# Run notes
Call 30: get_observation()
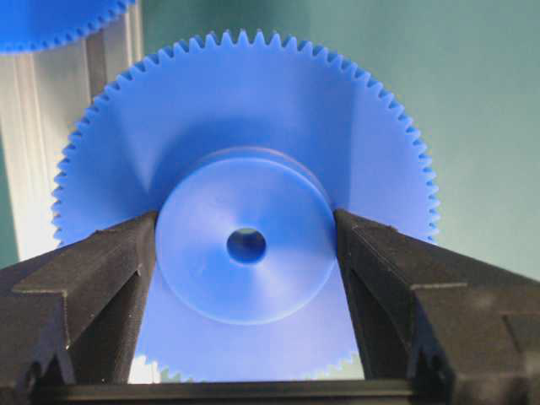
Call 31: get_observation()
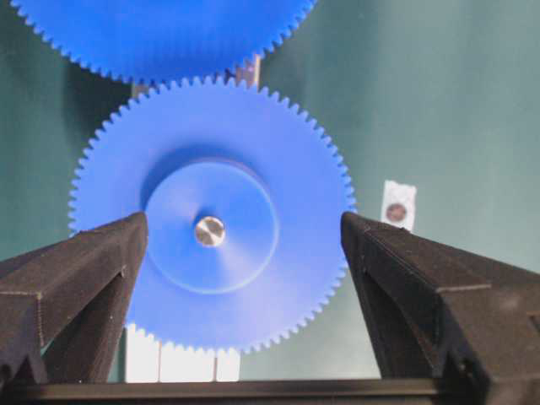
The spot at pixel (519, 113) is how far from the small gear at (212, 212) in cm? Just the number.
19.4
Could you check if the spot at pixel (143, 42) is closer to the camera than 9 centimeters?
no
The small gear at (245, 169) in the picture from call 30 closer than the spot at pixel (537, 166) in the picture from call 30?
yes
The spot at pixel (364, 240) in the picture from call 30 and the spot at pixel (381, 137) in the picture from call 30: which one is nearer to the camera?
spot at pixel (364, 240) in the picture from call 30
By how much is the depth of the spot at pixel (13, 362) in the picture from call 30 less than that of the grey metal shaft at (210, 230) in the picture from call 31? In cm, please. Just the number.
10.9
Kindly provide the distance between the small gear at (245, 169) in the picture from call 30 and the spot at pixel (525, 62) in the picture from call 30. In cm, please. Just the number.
17.7
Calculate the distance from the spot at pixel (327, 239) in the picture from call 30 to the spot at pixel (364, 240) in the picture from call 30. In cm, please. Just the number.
3.1
